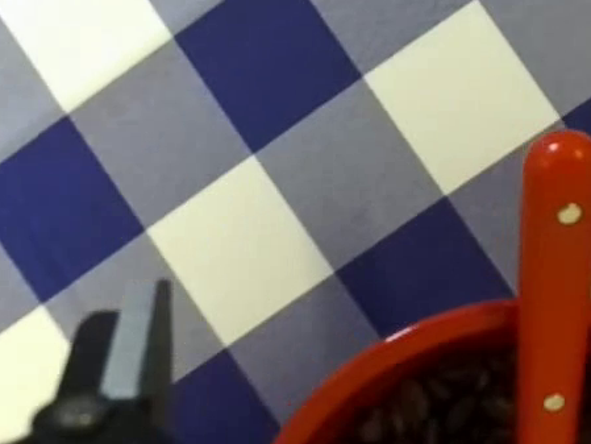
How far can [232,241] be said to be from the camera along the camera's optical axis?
0.975 feet

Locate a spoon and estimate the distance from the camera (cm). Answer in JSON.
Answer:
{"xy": [560, 298], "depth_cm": 21.3}

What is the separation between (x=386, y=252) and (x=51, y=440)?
195mm

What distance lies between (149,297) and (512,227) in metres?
0.172

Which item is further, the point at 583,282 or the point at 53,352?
the point at 53,352

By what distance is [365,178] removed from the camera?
295 millimetres

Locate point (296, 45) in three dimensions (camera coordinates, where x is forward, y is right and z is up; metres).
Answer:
(0.294, 0.000, 0.054)

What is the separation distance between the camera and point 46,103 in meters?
0.297

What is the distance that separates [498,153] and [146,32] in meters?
0.113

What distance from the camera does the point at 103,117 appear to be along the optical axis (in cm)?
29.7

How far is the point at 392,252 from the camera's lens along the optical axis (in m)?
0.296

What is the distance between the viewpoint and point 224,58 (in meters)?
0.295

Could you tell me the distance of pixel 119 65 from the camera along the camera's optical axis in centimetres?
29.6

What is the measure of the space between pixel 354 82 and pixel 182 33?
5.5 centimetres

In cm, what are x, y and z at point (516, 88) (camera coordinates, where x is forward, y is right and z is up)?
(29.3, 6.6, 4.0)

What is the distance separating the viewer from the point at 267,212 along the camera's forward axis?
0.296 meters
